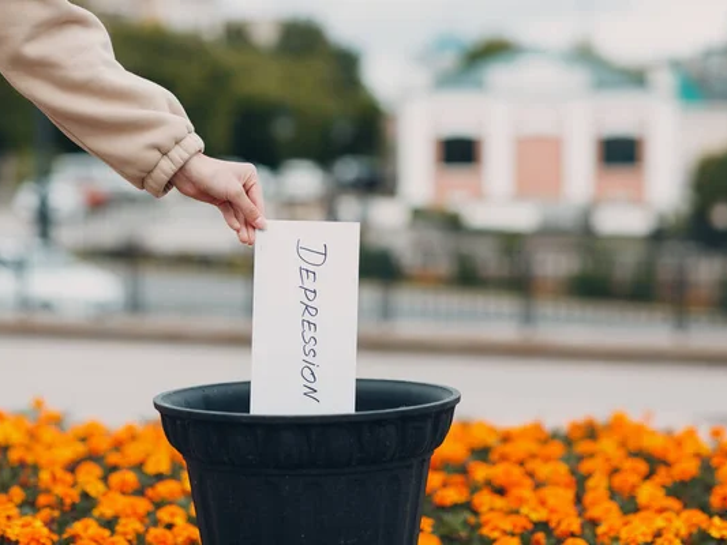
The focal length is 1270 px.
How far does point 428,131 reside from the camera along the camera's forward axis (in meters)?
57.0

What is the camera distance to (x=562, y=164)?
186ft

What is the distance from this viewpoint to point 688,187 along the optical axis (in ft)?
180

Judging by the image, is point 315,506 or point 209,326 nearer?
point 315,506

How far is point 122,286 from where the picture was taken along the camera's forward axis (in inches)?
721

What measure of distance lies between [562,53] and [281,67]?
21.6 m

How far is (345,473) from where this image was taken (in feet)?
7.89

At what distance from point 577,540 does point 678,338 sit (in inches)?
401

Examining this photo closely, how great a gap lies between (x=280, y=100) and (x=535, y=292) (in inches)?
2049

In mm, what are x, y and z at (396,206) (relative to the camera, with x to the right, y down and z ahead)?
(1232, -2489, 47744)

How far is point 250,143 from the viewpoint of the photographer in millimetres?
66474

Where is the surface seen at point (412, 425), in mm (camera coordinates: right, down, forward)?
(94, 294, 2435)

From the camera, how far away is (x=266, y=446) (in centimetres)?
235

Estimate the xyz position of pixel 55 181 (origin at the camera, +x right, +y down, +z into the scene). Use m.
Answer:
(-9.94, -2.93, 41.00)

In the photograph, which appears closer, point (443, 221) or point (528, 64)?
point (443, 221)

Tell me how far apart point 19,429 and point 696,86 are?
6326 cm

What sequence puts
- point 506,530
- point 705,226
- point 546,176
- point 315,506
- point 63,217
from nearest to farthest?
point 315,506, point 506,530, point 705,226, point 63,217, point 546,176

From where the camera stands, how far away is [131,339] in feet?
44.6

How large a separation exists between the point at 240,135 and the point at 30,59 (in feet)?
211

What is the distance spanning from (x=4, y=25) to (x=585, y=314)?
1426cm

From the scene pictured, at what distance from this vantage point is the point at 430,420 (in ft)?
8.14

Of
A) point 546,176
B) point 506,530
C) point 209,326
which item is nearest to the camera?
point 506,530
